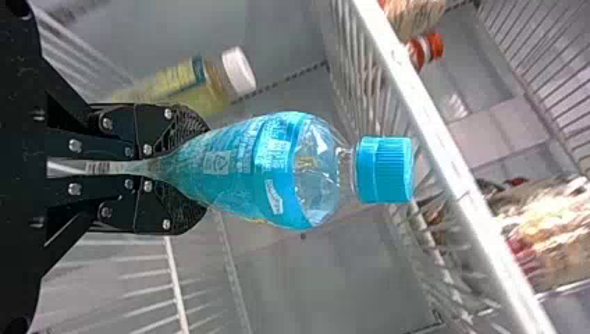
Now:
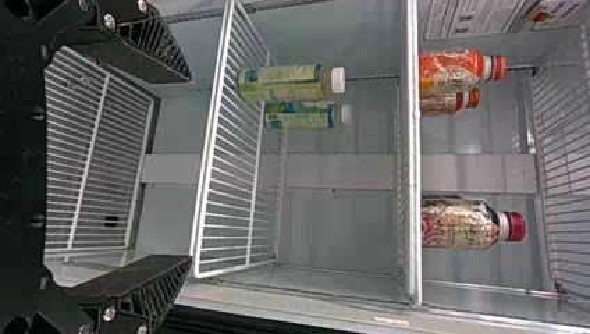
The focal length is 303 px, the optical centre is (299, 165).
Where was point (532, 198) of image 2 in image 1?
[545, 147]
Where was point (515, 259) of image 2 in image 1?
hidden
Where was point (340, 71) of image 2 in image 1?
[237, 57]
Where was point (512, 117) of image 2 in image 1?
[475, 63]
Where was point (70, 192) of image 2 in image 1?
out of view
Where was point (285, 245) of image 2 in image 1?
out of view
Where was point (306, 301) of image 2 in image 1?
out of view
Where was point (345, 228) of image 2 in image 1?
[339, 282]
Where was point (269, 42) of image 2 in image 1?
[130, 68]
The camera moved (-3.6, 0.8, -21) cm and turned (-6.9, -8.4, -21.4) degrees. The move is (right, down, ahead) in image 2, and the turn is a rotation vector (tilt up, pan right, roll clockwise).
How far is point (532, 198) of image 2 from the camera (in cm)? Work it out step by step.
Same point in image 1: (545, 147)
Lens distortion: small
Without the rotation = (545, 147) rotated by (6.9, 8.4, 21.4) degrees = (622, 219)
Disparity in x = 622 - 532 = 90 px
Pixels from centre = 622 - 299 = 323 px
Depth = (focal length * move right - pixels from centre * move ahead) / disparity = (303 * (-3.6) - 323 * (-21)) / 90 = (-1090.8 - (-6783)) / 90 = 5692.2 / 90 = 63.2 cm
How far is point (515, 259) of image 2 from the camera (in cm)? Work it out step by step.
Same point in image 1: hidden, so can't triangulate
Depth: about 61.7 cm
